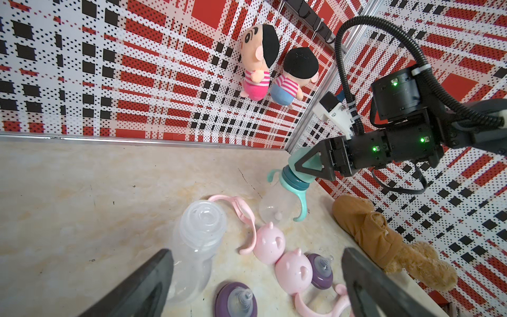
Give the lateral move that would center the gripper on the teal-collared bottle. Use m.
0.065 to the right
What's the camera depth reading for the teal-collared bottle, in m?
0.407
